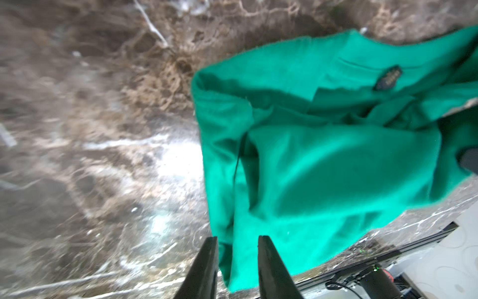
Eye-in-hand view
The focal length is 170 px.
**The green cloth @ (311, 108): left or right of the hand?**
For the green cloth @ (311, 108), it's right.

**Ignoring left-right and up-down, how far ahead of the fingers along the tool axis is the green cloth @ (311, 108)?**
2.1 in more.

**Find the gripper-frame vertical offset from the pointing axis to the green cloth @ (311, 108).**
Move 2.3 in up.

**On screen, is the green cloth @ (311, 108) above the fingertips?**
Yes.

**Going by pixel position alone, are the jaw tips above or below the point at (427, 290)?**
The jaw tips appear above the point at (427, 290) in the image.

